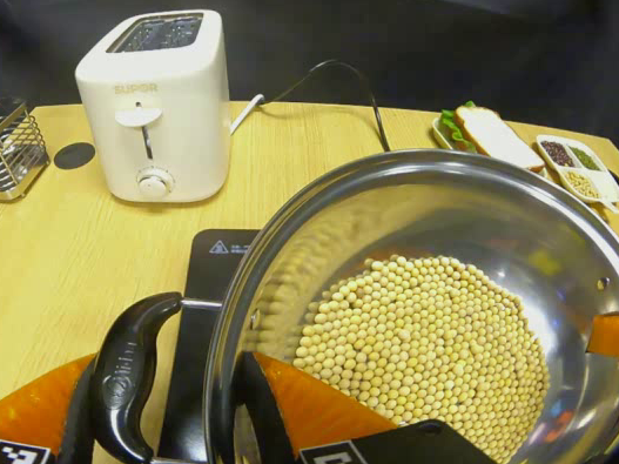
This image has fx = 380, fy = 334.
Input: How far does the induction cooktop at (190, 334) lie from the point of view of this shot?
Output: 20.5 cm
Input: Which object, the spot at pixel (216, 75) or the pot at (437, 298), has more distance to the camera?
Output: the spot at pixel (216, 75)
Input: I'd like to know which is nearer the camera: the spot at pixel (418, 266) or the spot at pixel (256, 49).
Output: the spot at pixel (418, 266)
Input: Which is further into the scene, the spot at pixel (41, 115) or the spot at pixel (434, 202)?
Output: the spot at pixel (41, 115)
